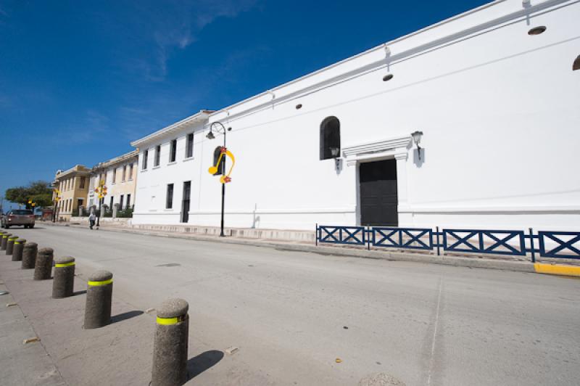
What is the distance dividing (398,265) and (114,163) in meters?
42.5

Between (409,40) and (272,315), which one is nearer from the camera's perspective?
(272,315)

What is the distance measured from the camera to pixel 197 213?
74.1ft

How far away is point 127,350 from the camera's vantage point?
9.53 feet

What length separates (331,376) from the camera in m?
2.43

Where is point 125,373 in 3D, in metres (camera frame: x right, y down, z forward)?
(-1.61, 1.76, 2.50)

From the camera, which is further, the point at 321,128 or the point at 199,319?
the point at 321,128

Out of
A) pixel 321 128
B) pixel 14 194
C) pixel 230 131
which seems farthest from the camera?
pixel 14 194

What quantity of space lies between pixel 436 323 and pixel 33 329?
554cm

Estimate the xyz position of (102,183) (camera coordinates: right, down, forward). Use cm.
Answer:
(-2257, -118, 3081)

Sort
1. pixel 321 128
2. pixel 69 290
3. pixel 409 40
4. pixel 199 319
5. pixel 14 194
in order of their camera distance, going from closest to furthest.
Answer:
pixel 199 319, pixel 69 290, pixel 409 40, pixel 321 128, pixel 14 194

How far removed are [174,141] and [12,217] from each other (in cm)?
1626

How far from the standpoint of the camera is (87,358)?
2758 mm

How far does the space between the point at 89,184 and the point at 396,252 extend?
5542 cm

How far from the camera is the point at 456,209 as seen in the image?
1120cm

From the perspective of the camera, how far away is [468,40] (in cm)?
1177

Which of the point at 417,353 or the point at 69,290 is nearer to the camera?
the point at 417,353

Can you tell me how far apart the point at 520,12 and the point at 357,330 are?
14.7 m

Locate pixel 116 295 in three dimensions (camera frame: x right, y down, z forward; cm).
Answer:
(-330, 195, 486)

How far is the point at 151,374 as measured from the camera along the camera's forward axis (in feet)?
8.25

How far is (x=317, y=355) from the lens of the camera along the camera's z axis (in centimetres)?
278

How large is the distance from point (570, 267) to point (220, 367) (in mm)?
8950

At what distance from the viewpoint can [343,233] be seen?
40.8ft
